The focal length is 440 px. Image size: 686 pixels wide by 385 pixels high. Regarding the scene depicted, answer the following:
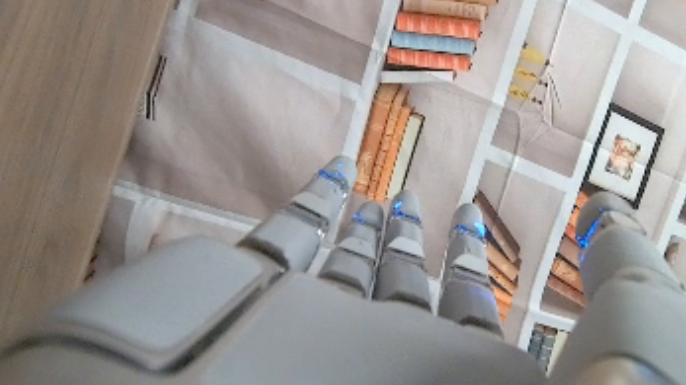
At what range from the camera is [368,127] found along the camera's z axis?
50.3cm

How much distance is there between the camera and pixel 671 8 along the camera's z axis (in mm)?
491

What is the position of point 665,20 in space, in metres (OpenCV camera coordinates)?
(0.406, -0.201, 0.493)

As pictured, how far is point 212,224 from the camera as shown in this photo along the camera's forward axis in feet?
1.677

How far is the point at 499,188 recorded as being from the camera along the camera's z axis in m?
0.523

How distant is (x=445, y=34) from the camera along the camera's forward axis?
48.9cm

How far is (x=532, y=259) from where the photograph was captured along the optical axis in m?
0.541

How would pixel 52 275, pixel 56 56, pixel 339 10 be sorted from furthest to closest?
pixel 339 10 > pixel 52 275 > pixel 56 56

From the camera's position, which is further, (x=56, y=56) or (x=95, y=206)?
(x=95, y=206)

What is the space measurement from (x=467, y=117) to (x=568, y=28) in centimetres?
15.9

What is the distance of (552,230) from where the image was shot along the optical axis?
0.535 meters

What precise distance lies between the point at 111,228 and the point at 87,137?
127mm

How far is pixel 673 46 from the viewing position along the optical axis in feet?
1.638

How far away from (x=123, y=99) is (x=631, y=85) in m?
0.568

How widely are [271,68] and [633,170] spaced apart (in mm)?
469

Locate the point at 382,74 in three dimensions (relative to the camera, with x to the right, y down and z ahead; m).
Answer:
(0.048, -0.124, 0.494)

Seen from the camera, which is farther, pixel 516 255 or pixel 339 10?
pixel 516 255

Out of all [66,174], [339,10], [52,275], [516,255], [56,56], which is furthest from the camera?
[516,255]

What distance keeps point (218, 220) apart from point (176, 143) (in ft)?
0.281

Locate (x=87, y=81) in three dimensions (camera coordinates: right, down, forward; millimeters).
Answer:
(-193, -80, 382)

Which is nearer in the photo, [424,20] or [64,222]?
[64,222]

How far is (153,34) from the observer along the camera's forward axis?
17.59 inches

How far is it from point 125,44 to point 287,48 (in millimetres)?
147
